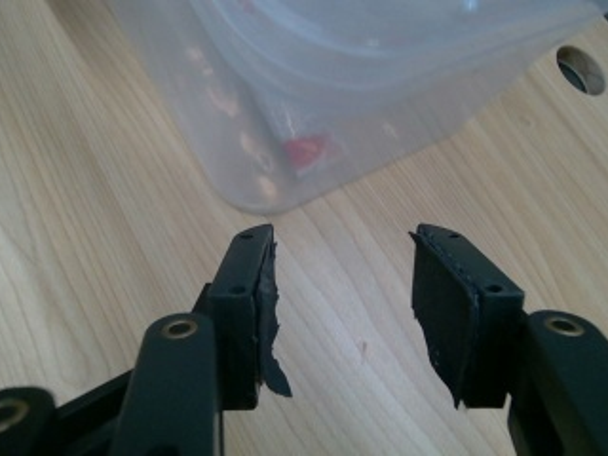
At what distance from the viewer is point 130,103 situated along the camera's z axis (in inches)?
7.90

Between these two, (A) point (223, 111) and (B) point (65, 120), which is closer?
(B) point (65, 120)

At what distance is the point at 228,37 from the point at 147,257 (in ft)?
0.417

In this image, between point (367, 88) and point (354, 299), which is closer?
point (354, 299)

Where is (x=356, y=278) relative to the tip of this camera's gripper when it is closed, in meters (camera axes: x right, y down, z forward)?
(0.015, 0.018, 0.090)

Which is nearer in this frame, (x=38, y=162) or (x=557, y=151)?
(x=38, y=162)

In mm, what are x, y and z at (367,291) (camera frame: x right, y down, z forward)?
(31, 31, 201)

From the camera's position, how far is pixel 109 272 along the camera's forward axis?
17.1cm

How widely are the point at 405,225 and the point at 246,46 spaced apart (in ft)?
0.429

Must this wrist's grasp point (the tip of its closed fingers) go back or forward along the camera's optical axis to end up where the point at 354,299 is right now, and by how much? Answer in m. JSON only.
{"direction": "forward", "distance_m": 0.085}

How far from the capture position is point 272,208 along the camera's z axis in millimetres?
201

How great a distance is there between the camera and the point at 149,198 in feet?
0.612

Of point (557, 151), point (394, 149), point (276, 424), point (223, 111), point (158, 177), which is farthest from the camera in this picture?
point (557, 151)

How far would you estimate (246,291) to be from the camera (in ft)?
0.244

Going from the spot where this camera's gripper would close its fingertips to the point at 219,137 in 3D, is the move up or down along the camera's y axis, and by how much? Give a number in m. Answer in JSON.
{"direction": "up", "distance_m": 0.052}

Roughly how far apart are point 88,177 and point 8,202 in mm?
31

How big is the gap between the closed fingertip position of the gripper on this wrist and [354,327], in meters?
0.091

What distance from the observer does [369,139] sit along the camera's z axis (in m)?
0.231

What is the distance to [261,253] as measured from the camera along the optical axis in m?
0.089

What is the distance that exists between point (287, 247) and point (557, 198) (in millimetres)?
186

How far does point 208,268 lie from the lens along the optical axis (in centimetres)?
18.2

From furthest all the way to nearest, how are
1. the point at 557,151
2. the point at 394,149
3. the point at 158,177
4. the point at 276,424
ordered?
the point at 557,151, the point at 394,149, the point at 158,177, the point at 276,424

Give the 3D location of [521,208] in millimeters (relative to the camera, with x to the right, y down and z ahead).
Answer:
(134, -12, 251)

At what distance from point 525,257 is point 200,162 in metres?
0.189

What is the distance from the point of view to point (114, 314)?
16.6 cm

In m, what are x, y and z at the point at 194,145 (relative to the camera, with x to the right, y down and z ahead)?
(-0.053, -0.040, 0.203)

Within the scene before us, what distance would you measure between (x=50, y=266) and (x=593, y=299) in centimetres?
28.5
